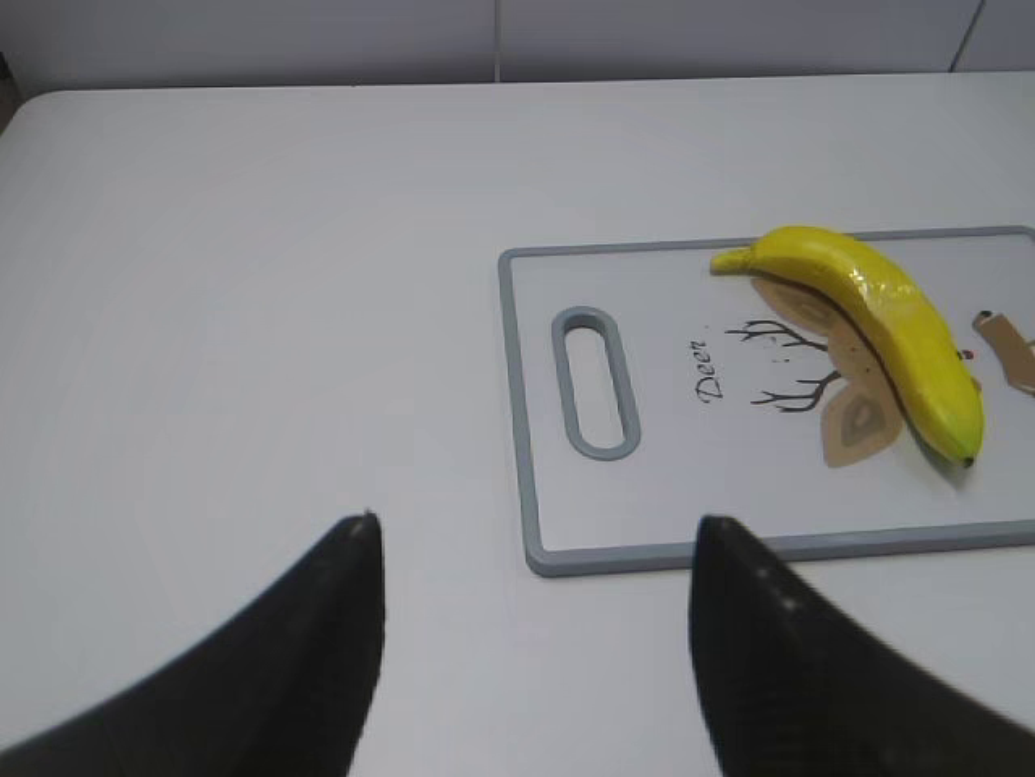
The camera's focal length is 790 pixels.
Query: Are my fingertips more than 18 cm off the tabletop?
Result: Yes.
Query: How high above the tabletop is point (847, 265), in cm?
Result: Approx. 3.3 cm.
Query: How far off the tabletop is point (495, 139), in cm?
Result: Approx. 0.0 cm.
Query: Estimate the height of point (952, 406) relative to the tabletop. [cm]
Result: Approx. 3.1 cm.
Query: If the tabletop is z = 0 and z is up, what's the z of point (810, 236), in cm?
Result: Approx. 3.1 cm.
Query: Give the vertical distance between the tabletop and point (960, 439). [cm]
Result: Approx. 2.6 cm.
